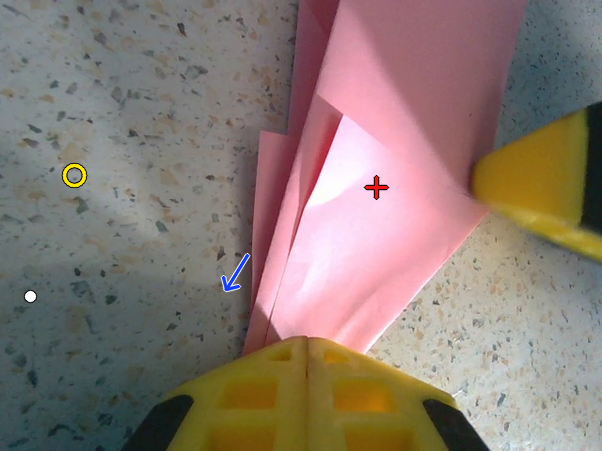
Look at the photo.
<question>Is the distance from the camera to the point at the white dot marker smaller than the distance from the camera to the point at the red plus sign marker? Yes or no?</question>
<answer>Yes.</answer>
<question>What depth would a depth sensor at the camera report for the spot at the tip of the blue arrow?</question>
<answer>90 mm.</answer>
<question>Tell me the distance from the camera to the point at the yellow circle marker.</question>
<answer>79 mm.</answer>
